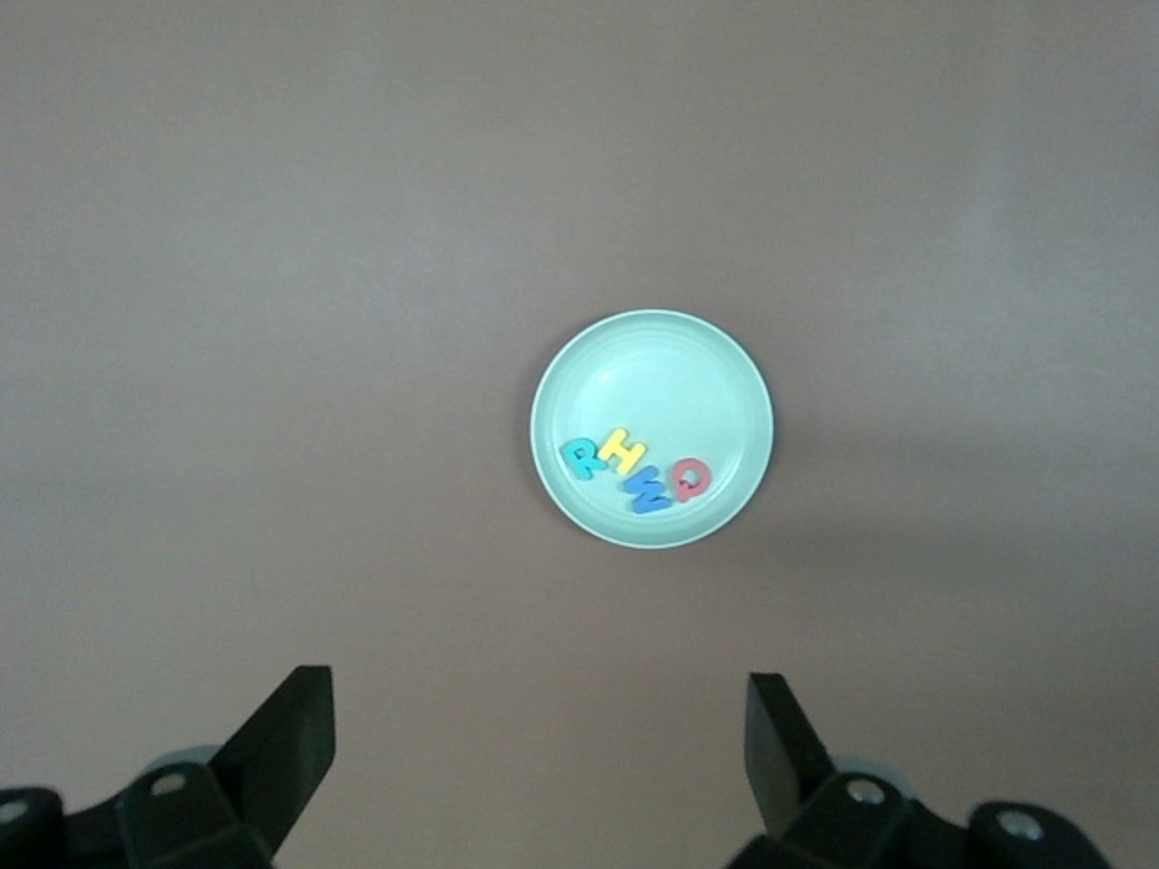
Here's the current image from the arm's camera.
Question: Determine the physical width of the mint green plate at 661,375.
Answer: Around 20 centimeters.

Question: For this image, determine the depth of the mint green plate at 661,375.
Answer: Around 60 centimeters.

